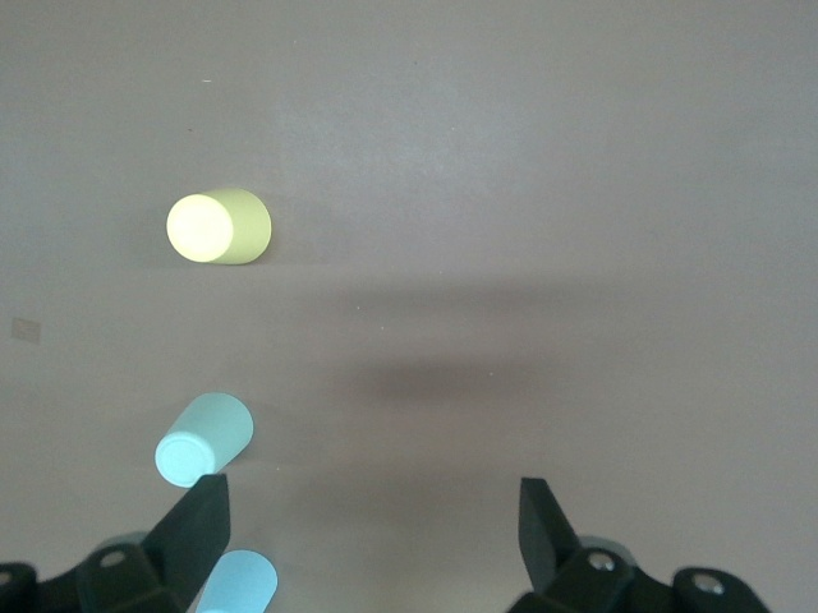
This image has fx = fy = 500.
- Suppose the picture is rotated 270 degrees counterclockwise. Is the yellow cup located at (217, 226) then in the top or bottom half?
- top
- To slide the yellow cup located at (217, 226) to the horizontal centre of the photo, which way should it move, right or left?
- right
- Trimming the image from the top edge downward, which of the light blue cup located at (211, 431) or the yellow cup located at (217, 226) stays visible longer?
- the light blue cup
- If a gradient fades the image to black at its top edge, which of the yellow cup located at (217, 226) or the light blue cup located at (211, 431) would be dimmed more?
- the yellow cup
